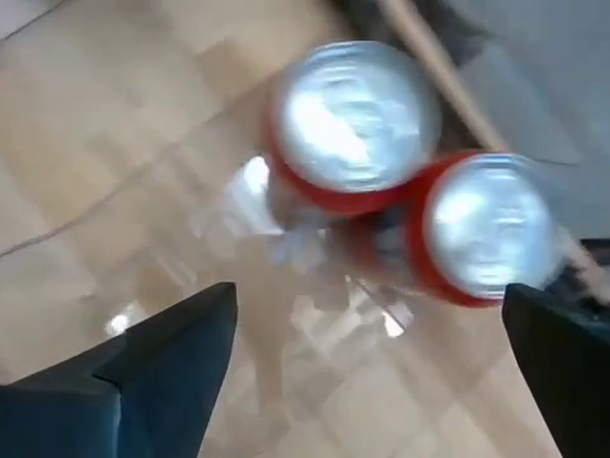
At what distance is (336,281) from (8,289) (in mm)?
194

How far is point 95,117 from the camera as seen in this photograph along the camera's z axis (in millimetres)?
260

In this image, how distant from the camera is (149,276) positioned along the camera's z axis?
257 millimetres

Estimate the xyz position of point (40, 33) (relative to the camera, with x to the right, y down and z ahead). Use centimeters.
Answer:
(-16.0, -11.8, 26.0)

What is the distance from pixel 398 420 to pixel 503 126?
0.742 feet

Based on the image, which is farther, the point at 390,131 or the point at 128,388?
the point at 390,131

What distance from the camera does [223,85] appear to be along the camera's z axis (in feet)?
0.881

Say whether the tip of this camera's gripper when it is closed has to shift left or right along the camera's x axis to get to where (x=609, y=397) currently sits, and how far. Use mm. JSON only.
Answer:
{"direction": "right", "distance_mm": 35}

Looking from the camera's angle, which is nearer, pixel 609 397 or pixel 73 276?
pixel 609 397

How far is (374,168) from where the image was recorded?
0.461ft

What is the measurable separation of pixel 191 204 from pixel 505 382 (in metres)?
0.241

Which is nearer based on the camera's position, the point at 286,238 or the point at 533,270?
the point at 533,270

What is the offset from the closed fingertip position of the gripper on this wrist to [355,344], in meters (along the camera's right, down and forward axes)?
(0.015, 0.055, 0.159)

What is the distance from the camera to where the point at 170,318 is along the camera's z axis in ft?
0.276

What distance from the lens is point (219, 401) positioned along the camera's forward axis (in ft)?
0.842

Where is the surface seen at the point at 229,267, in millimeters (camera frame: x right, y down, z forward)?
(-47, 24, 262)

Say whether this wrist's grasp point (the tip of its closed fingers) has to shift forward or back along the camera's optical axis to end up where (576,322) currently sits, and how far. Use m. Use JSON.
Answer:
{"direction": "back", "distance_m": 0.031}

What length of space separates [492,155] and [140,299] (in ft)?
0.695

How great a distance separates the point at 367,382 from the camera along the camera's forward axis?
0.266 m

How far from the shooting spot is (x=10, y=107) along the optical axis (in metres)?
0.256

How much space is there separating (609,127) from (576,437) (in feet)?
5.015

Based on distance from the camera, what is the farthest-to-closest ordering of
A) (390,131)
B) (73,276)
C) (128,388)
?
(73,276) → (390,131) → (128,388)

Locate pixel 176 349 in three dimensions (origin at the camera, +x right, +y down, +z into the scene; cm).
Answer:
(-2.3, 2.2, 7.5)

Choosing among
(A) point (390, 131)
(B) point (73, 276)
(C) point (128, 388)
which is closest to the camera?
(C) point (128, 388)

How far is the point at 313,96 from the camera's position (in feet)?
0.460

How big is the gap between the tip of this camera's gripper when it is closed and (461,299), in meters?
0.060

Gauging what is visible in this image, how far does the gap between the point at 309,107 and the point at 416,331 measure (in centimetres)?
18.5
